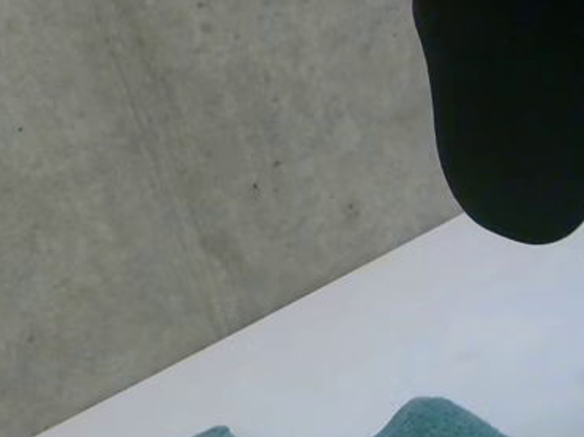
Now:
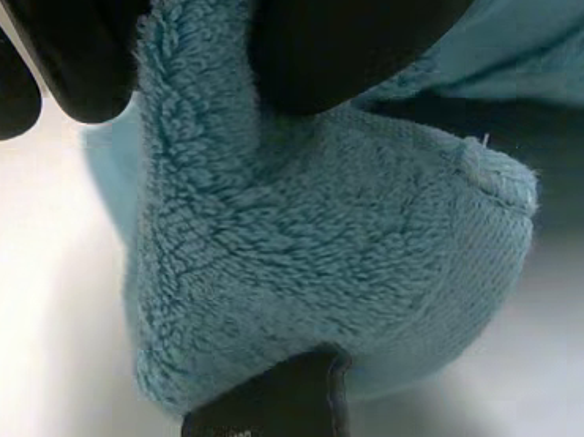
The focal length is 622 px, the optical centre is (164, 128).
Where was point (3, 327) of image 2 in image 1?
out of view
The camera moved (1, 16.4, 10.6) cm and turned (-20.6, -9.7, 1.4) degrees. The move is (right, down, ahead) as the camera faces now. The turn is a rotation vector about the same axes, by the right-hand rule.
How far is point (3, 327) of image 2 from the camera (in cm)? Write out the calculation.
Match in image 1: out of view, so can't triangulate
Estimated depth ≈ 30.1 cm
